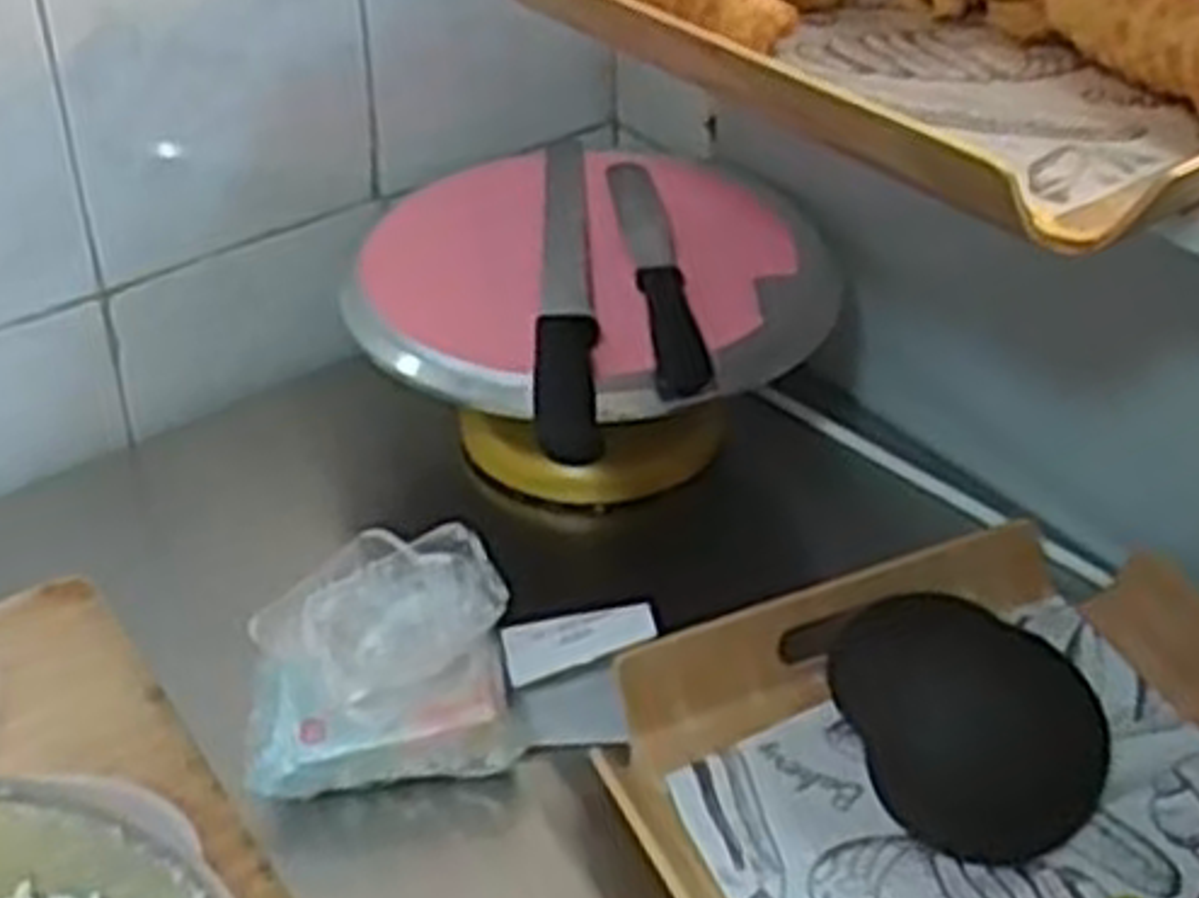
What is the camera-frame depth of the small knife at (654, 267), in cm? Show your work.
Opposite edges: (633, 162), (691, 400)
Physical size across the line of sight ≈ 14.5 cm
Size in pixels = √((691 - 633)² + (400 - 162)²) = 245 px
Focal length ≈ 1580 px
Distance from the camera = focal length · physical size / size in pixels = 1580 · 14.5 / 245 = 93.5 cm
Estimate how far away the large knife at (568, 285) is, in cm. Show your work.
Opposite edges: (557, 143), (570, 467)
Physical size across the line of sight ≈ 18.8 cm
Size in pixels = √((570 - 557)² + (467 - 143)²) = 324 px
Distance from the camera = focal length · physical size / size in pixels = 1580 · 18.8 / 324 = 91.7 cm
